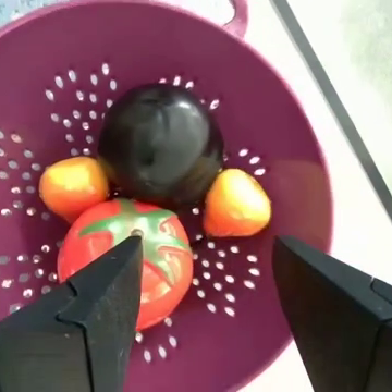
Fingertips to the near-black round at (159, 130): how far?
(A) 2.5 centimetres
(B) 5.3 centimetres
B
